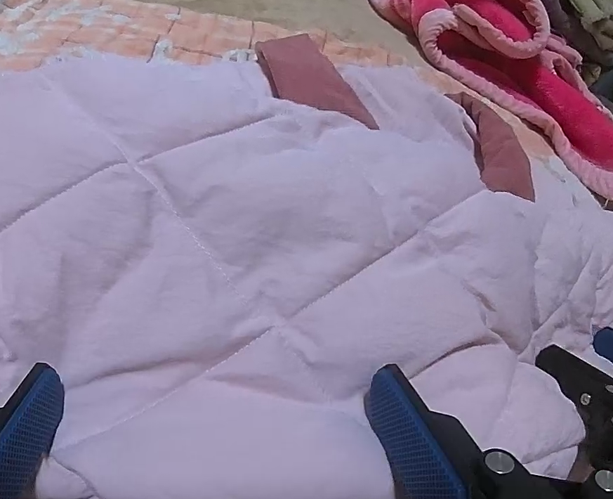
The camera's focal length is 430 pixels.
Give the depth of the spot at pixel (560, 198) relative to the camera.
33.9 cm, roughly.
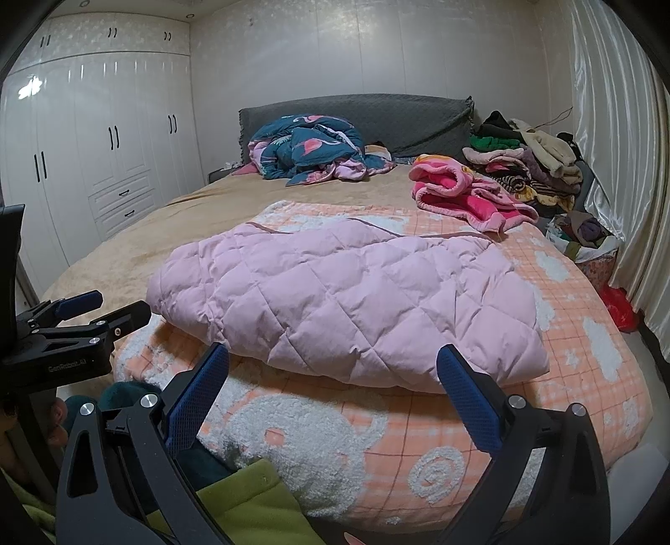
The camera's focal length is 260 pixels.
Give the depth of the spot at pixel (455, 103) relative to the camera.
165.5 cm, roughly.
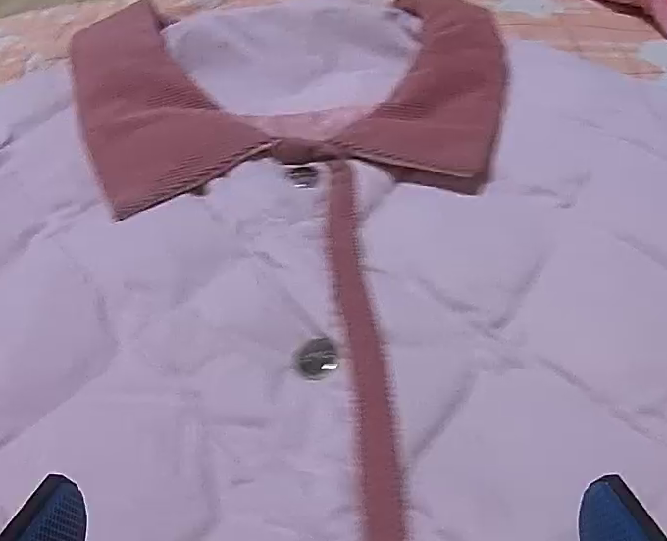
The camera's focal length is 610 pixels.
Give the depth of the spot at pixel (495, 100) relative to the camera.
27.4 cm, roughly.
